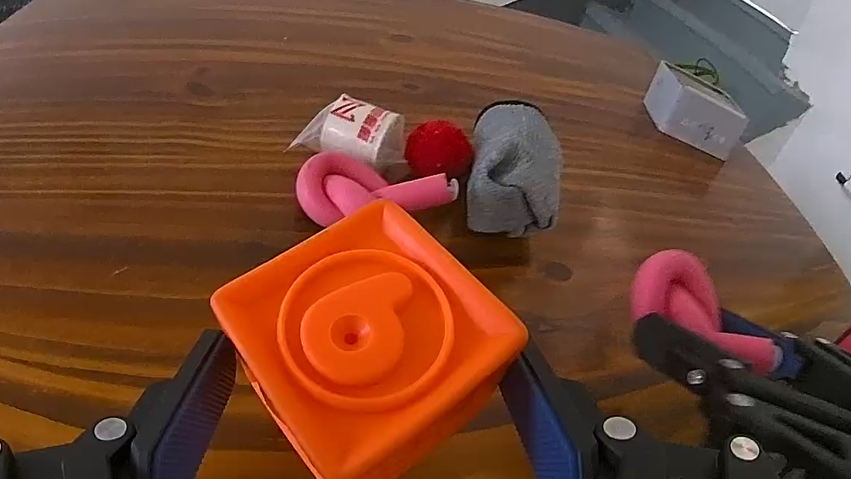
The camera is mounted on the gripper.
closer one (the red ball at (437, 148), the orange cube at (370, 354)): the orange cube
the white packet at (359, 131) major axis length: 5.4 centimeters
